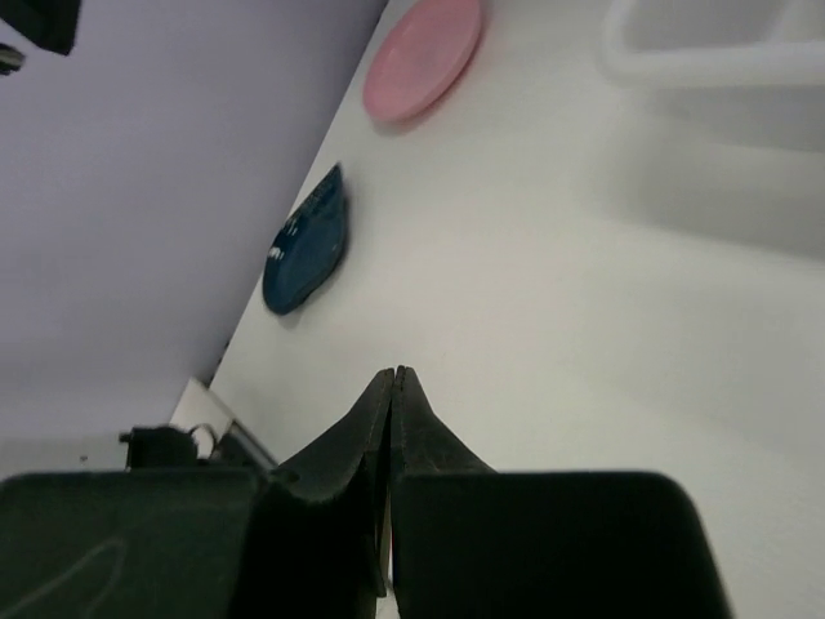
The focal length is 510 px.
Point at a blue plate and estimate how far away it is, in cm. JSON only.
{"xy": [307, 248], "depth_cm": 67.6}
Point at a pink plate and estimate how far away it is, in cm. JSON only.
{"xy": [428, 48], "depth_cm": 66.1}
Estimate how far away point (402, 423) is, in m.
0.099
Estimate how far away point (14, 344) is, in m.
0.663
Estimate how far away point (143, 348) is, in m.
0.762
